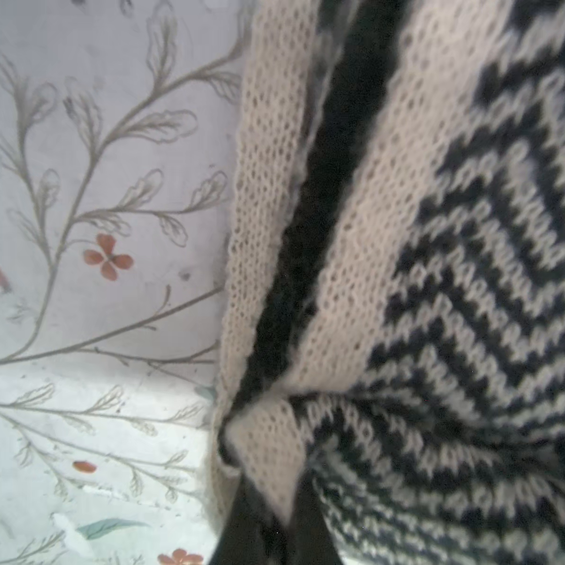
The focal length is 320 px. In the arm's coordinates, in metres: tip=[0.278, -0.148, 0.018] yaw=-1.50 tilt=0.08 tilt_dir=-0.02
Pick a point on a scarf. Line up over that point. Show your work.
Scarf: at (488, 293)
Going straight down, the gripper lands at: (283, 422)
Gap right in the image ≈ 0.047 m
Gap up in the image ≈ 0.052 m
Image right, in the arm's axes = (cos(yaw), sin(yaw)) = (cos(-1.50), sin(-1.50)) = (0.071, -0.997)
Image up, in the arm's axes = (-sin(yaw), cos(yaw)) = (0.997, 0.071)
Move = gap right × image right + gap up × image up = 0.047 × (0.071, -0.997) + 0.052 × (0.997, 0.071) = (0.055, -0.043) m
New position = tip + move = (0.278, -0.148) + (0.055, -0.043) = (0.333, -0.191) m
Distance to move = √(0.055² + (-0.043)²) = 0.070 m
Lined up before moving (within 0.02 m)? 0.070 ≥ 0.02, so no
